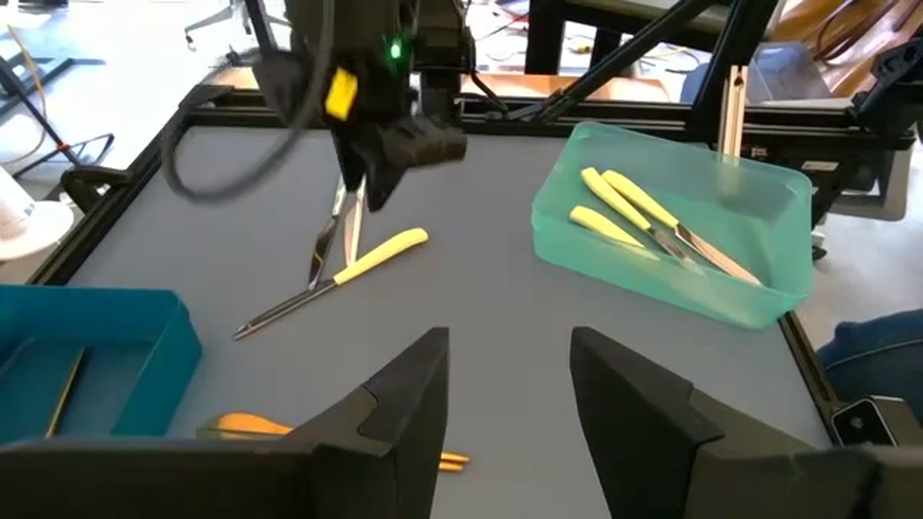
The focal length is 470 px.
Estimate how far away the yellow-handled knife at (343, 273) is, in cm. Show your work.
Actual size ≈ 21.0 cm
Edges: (237, 330), (424, 231)
Size in the image = sqrt((424 - 237)^2 + (330 - 231)^2) = 212 px
Distance from the camera = focal length * actual size / size in the image = 470 * 21.0 / 212 = 46.6 cm
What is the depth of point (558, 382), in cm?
40.9
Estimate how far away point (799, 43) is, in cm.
127.7
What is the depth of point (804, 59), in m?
1.220
